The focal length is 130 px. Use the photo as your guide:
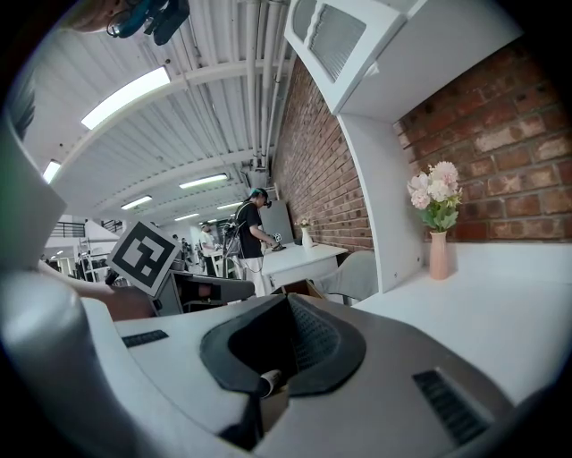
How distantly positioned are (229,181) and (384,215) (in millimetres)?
3887

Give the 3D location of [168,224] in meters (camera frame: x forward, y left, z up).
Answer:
(3.303, 3.594, 0.093)

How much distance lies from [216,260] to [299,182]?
95.96 inches

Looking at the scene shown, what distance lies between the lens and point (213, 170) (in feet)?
9.579

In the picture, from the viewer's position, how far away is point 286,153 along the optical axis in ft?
6.189

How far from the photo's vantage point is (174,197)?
129.21 inches

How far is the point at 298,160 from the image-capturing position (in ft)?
4.935

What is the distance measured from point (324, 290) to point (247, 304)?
32.23 inches

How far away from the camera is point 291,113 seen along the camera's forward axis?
1.312m

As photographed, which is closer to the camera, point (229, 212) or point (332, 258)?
point (332, 258)

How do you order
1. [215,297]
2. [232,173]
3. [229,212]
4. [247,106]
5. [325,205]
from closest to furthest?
1. [215,297]
2. [325,205]
3. [247,106]
4. [232,173]
5. [229,212]

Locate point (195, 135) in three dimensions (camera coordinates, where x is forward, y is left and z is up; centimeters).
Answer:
(184.2, 163.2, 162.0)

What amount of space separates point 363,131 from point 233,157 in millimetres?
3104

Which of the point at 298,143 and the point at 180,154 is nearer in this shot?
the point at 298,143

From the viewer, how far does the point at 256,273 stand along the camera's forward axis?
1.358m

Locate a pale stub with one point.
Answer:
(264, 383)

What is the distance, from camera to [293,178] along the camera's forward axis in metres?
1.835

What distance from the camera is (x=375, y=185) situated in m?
0.303
